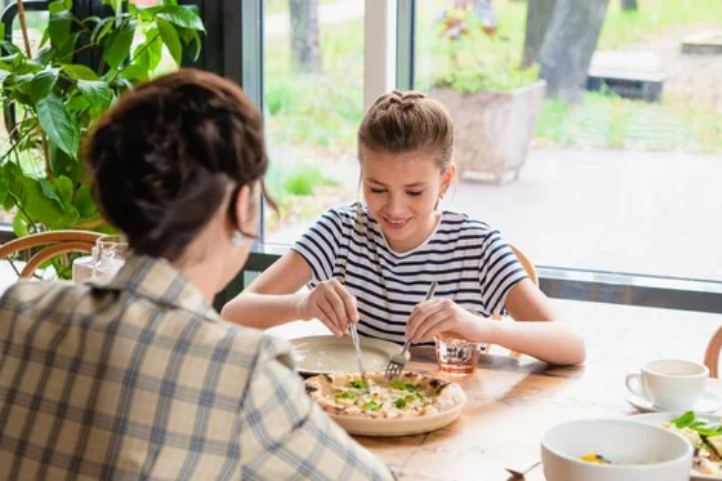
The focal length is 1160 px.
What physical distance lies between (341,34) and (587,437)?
2.03 meters

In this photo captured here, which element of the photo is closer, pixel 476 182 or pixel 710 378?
pixel 710 378

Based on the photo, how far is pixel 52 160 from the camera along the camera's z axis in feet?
10.6

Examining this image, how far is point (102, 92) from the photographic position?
3000 millimetres

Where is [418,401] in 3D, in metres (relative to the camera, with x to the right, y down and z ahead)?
(0.08, 0.24, 1.69)

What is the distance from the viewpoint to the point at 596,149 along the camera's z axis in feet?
9.99

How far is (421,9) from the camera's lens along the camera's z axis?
317 centimetres

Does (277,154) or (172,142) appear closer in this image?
(172,142)

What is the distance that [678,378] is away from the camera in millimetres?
1650

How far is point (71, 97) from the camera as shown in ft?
10.3

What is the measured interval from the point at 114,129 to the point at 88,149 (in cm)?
6

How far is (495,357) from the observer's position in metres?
2.04

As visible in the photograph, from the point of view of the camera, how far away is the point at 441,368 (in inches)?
76.2

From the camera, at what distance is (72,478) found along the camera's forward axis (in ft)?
3.71

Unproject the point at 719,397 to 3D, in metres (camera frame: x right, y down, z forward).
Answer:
(0.56, 0.24, 1.79)

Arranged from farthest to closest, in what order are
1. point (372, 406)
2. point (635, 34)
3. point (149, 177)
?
point (635, 34) → point (372, 406) → point (149, 177)

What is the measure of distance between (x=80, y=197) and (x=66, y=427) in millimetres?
2145

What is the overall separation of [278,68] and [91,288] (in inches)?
88.7

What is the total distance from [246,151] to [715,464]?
2.42ft

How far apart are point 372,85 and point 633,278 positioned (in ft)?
2.88

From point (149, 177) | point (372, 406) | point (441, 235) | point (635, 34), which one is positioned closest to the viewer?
point (149, 177)

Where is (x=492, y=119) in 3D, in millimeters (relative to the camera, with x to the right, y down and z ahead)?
(357, -330, 3140)

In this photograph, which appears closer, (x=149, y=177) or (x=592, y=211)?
(x=149, y=177)
